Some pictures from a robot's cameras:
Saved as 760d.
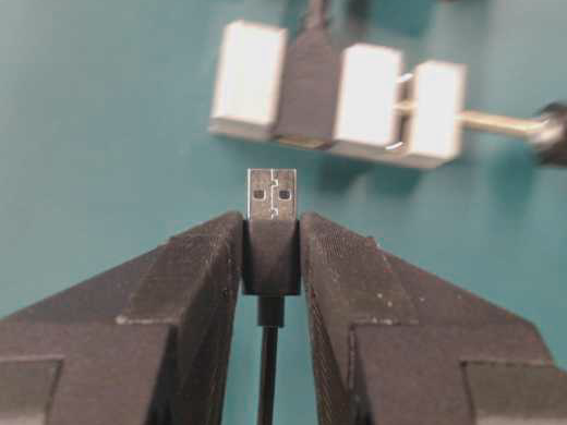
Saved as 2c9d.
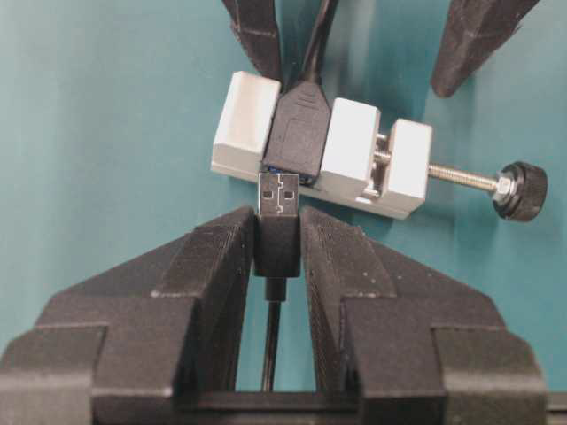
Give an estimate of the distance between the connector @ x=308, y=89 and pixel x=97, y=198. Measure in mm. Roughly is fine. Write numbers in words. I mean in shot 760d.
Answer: sixty-three millimetres
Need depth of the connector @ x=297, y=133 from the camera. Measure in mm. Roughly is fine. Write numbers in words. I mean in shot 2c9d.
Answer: one hundred sixty-four millimetres
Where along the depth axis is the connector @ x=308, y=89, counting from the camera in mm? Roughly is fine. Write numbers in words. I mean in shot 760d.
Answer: one hundred eighty millimetres
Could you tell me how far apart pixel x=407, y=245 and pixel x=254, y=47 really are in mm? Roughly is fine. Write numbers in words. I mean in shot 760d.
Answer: seventy millimetres
